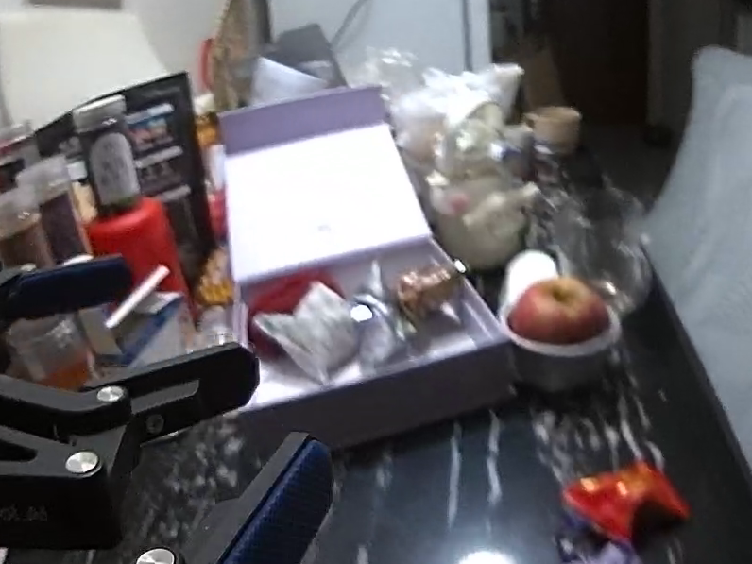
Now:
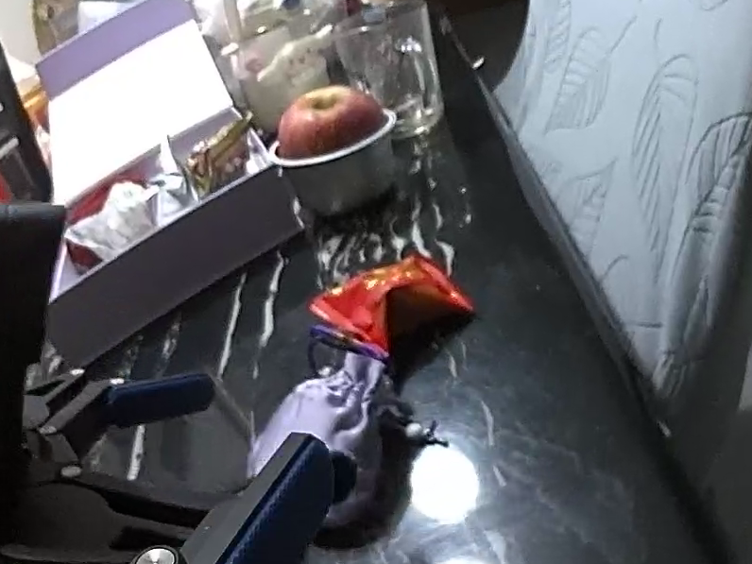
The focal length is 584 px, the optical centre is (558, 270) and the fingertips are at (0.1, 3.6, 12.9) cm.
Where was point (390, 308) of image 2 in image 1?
[636, 513]
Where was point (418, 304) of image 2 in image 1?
[656, 511]
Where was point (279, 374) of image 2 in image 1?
[520, 540]
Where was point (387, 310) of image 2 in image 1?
[634, 514]
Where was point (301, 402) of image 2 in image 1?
out of view
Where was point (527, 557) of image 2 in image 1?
out of view
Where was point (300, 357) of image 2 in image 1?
[541, 527]
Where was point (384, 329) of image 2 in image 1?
[629, 527]
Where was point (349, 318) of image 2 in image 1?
[598, 511]
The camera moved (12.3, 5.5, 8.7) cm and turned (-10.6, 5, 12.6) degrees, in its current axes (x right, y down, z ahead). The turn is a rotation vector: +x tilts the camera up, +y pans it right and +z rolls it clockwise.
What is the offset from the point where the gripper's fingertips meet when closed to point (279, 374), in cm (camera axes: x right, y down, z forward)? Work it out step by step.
Same point in image 1: (520, 540)
Lens distortion: too large to triangulate
Depth by eye ~ 28.8 cm
Right of the camera ~ -15.2 cm
Down from the camera ~ 5.7 cm
From the fingertips = (right, down, depth) - fingertips = (-15.2, 5.7, 28.8) - (0.1, 3.6, 12.9) = (-15.3, 2.1, 15.9) cm
Between the fingers? no
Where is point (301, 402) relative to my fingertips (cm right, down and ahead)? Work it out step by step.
Same point in image 1: out of view, so can't triangulate
Depth by eye ~ 21.9 cm
Right of the camera ~ -10.5 cm
Down from the camera ~ 5.5 cm
From the fingertips = (right, down, depth) - fingertips = (-10.5, 5.5, 21.9) - (0.1, 3.6, 12.9) = (-10.6, 1.9, 9.0) cm
Between the fingers? no
